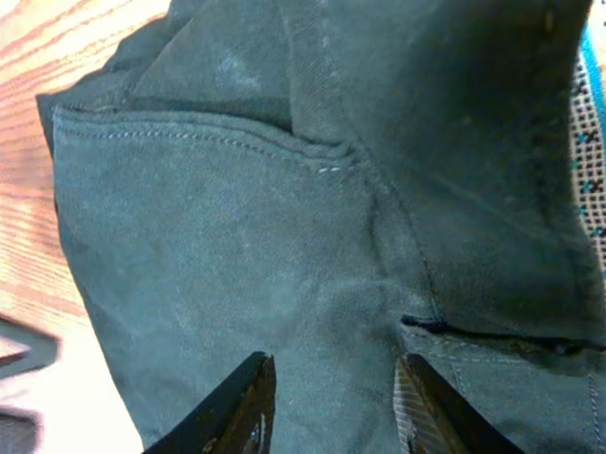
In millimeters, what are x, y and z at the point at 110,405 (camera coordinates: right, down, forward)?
(-127, 118, 279)

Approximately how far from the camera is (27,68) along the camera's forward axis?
0.803 feet

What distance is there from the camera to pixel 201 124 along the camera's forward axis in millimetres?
161

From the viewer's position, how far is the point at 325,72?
129 millimetres

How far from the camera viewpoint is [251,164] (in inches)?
6.00

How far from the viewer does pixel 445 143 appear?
4.35 inches

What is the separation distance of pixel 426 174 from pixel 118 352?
7.97 inches

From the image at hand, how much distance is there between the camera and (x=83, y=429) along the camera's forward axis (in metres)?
0.307

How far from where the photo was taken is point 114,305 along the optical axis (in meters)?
0.227

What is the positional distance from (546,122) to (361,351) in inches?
3.73

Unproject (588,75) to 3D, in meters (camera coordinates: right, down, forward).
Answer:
(0.073, -0.039, 0.098)

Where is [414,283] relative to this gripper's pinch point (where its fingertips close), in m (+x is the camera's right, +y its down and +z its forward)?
(0.029, -0.016, 0.034)

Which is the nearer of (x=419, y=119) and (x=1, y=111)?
(x=419, y=119)

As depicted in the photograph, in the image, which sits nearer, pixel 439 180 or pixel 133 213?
pixel 439 180

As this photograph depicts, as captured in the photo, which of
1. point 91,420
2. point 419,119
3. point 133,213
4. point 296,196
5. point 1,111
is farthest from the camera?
point 91,420

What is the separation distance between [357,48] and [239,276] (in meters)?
0.097

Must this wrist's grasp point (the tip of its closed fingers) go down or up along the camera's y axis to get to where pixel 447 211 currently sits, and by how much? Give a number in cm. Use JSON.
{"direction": "up", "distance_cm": 3.9}

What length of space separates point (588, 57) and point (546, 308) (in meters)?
0.068

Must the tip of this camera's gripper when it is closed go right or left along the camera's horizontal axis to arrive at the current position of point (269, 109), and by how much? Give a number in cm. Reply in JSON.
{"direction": "left", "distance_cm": 1.9}

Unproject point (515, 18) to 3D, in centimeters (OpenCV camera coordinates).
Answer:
(5.4, -5.3, 9.9)

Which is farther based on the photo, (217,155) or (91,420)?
(91,420)

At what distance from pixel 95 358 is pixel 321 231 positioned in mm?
212

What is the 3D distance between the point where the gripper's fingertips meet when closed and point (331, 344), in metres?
0.058

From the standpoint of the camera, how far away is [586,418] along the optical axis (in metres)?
0.112

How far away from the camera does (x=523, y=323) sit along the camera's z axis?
0.115 meters

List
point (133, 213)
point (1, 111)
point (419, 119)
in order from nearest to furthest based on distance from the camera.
point (419, 119) → point (133, 213) → point (1, 111)

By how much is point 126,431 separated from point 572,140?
0.299 meters
